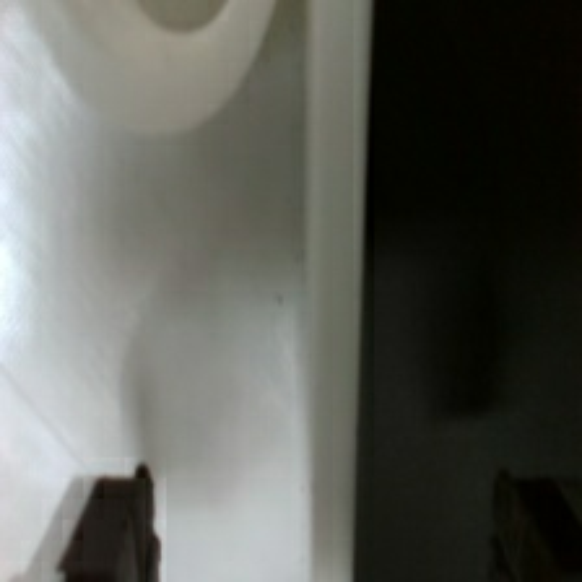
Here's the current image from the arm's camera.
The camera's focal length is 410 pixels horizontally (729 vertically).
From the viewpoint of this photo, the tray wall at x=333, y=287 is 8.6 centimetres away.
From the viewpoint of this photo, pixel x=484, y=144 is 8.1 centimetres away.
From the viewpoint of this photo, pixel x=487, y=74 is 7.9 centimetres away.
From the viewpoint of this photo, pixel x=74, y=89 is 7.7 centimetres away.
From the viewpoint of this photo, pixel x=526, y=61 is 7.8 centimetres away.
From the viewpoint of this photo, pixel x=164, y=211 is 8.3 centimetres away.
